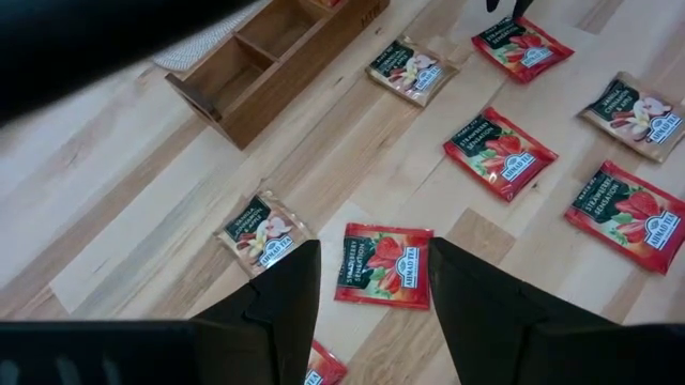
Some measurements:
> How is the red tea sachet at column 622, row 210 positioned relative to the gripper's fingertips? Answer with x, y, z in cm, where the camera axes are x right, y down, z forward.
[21.2, -0.8, 16.5]
